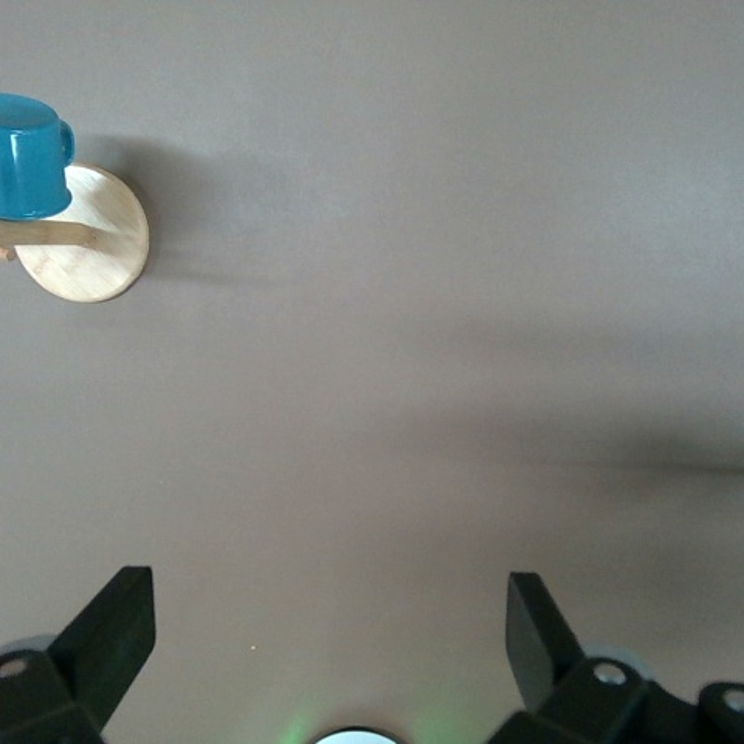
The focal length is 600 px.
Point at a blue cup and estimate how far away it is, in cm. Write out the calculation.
Location: (17, 148)
Opposite edges: (17, 95), (17, 219)
Apparent size = 219 - 95 = 124 px
True size ≈ 9.0 cm
Depth = focal length · true size / apparent size = 600 · 9.0 / 124 = 43.5 cm
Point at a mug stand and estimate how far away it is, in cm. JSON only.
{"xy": [82, 254], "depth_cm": 58.2}
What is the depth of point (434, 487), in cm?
64.2
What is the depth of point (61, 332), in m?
0.612
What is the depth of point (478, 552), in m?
0.657
